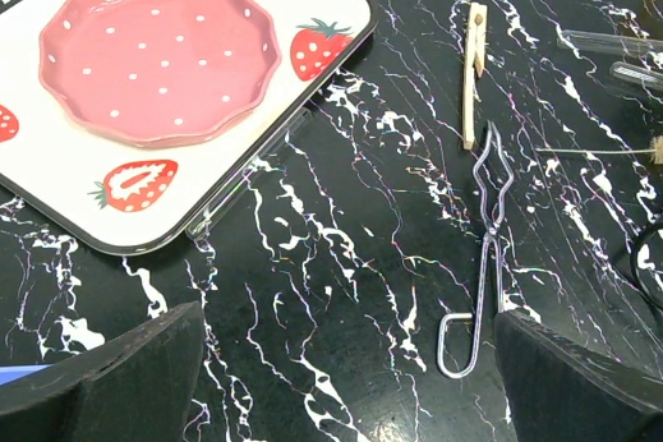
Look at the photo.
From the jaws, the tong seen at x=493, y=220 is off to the right as seen in the photo.
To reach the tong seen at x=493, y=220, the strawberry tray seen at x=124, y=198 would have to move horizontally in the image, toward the right.
